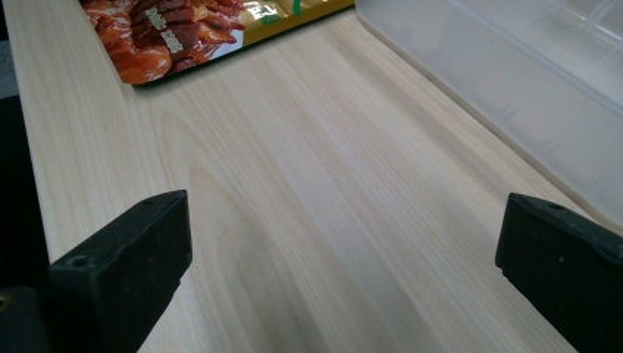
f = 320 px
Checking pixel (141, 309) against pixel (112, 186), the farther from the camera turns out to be pixel (112, 186).
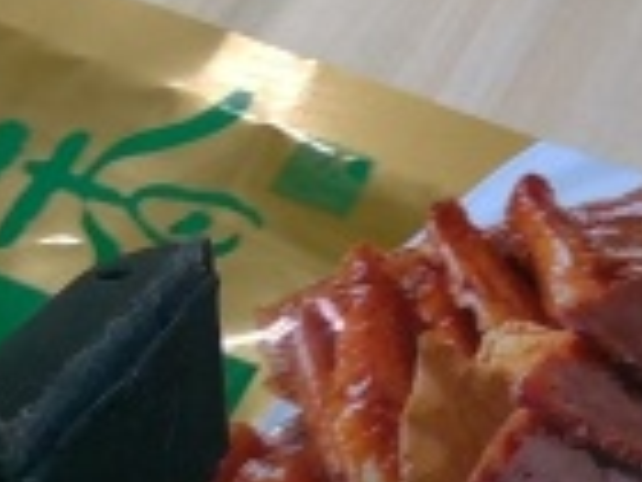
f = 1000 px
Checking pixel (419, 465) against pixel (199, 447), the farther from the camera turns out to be pixel (419, 465).
